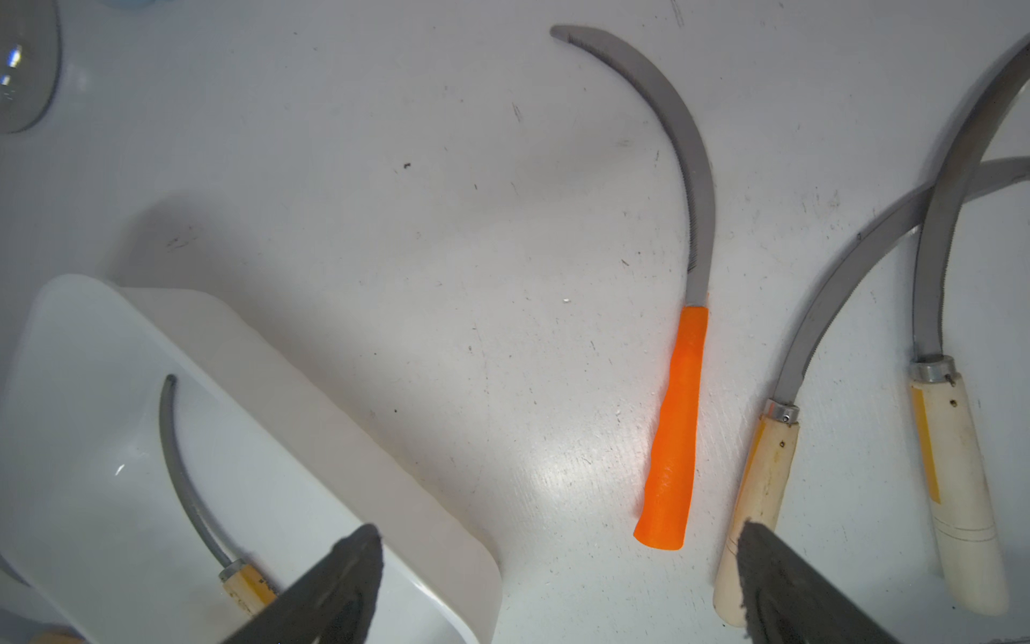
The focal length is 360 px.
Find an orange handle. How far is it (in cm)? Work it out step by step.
Position in the image: (660, 531)
Opposite edges: (657, 547), (698, 307)
Size in the image = √((698 - 657)² + (547 - 307)²) = 243 px
True size ≈ 13.8 cm
Depth = focal length × true size / size in the image = 360 × 13.8 / 243 = 20.4 cm
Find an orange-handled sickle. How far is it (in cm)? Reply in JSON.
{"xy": [670, 479], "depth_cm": 21.4}
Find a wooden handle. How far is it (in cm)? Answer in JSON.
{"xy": [767, 470], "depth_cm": 20.2}
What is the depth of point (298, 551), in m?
0.297
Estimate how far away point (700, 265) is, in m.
0.207
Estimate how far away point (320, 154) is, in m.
0.235
